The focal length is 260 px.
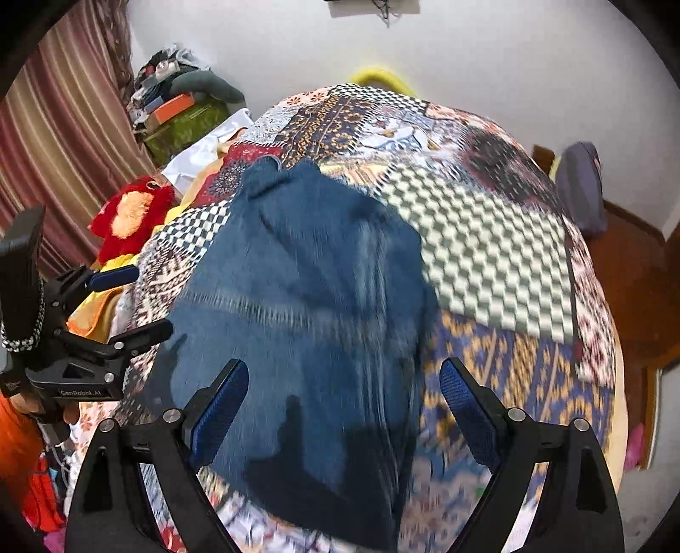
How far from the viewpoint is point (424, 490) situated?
0.16 m

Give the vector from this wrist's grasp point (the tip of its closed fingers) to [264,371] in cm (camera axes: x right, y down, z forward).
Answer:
(-5.6, 2.2, 4.1)

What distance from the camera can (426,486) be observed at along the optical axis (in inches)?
6.50

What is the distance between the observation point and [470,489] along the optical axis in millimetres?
152

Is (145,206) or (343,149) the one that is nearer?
(343,149)

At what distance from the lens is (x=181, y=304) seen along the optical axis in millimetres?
202

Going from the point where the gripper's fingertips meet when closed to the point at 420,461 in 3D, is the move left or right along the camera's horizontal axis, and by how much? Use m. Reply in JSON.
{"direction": "right", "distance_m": 0.065}

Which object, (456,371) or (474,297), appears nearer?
(456,371)

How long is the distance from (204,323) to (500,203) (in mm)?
379

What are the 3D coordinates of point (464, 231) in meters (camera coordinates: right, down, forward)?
(0.145, -0.067, 0.284)

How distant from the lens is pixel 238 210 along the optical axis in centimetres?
24.7

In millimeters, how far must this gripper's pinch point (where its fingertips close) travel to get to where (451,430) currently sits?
142

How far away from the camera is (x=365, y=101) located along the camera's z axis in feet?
1.64

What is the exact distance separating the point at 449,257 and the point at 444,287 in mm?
38

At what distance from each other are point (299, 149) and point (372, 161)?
203 mm

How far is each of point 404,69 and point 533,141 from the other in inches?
29.52

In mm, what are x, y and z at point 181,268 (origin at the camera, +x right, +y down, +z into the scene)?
(-276, -33, 384)

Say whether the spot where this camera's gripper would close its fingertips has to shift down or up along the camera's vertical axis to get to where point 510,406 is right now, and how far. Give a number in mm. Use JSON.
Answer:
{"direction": "down", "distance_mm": 69}

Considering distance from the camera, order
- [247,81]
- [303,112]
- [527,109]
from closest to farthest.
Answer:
[303,112], [527,109], [247,81]

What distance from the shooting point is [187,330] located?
188 millimetres

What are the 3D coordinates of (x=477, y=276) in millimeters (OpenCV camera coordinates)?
(145, -12, 256)

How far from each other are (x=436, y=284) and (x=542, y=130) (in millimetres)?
1339

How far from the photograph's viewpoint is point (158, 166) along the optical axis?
135.1cm

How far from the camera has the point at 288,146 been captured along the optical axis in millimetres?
490

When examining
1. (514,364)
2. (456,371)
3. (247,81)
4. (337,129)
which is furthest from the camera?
(247,81)

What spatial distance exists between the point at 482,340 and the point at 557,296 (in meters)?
0.12
